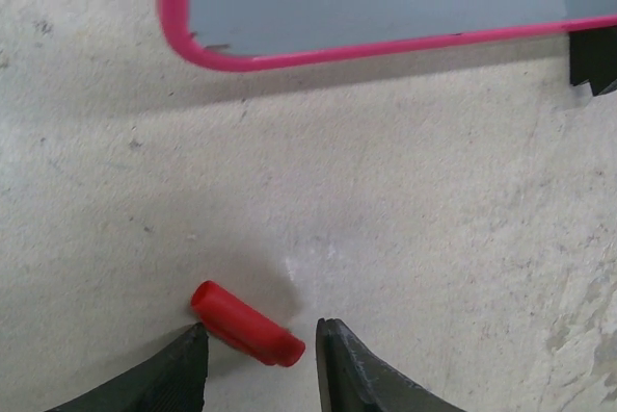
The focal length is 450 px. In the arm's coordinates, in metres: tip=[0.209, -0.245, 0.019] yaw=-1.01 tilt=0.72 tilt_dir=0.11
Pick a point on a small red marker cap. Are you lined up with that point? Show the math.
Small red marker cap: at (232, 319)
Going straight down, the gripper lands at: (264, 322)
Gap right in the image ≈ -0.011 m
Gap up in the image ≈ 0.002 m
Image right, in the arm's axes = (cos(yaw), sin(yaw)) = (cos(-1.01), sin(-1.01)) = (0.532, -0.847)
Image up, in the arm's axes = (-sin(yaw), cos(yaw)) = (0.847, 0.532)
Move = gap right × image right + gap up × image up = -0.011 × (0.532, -0.847) + 0.002 × (0.847, 0.532) = (-0.004, 0.010) m
New position = tip + move = (0.209, -0.245) + (-0.004, 0.010) = (0.205, -0.235) m
Length of the move = √((-0.004)² + 0.010²) = 0.011 m
Lined up (within 0.02 m)? 0.011 < 0.02, so yes
